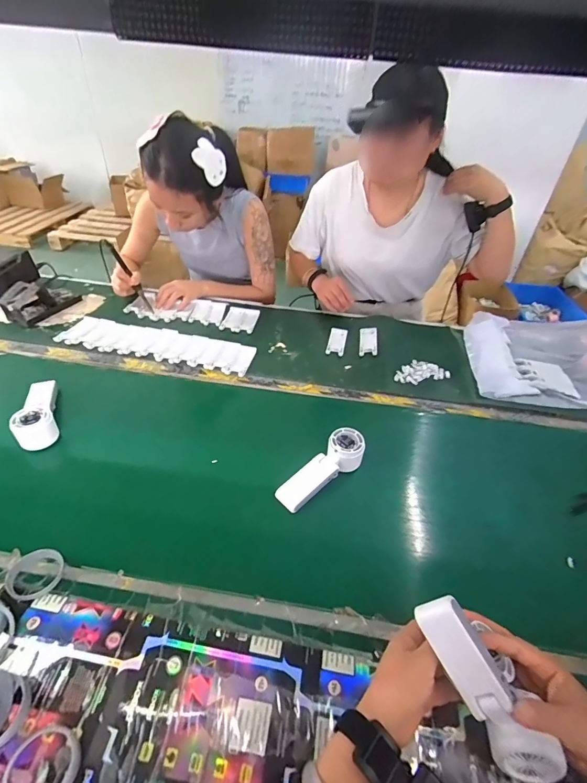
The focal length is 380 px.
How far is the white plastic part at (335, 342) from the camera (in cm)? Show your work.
Edges: (334, 327), (328, 355)
True size ≈ 6.9 cm
Size in the image = sqrt((334 - 328)^2 + (355 - 327)^2) = 29 px
Depth = focal length * true size / size in the image = 380 * 6.9 / 29 = 90.4 cm
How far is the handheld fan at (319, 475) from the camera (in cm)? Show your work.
Edges: (361, 434), (287, 510)
True size ≈ 17.1 cm
Size in the image = sqrt((361 - 287)^2 + (510 - 434)^2) = 106 px
Depth = focal length * true size / size in the image = 380 * 17.1 / 106 = 61.3 cm
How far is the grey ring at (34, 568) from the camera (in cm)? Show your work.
Edges: (4, 576), (63, 576)
True size ≈ 7.1 cm
Size in the image = 63 - 4 = 59 px
Depth = focal length * true size / size in the image = 380 * 7.1 / 59 = 45.7 cm
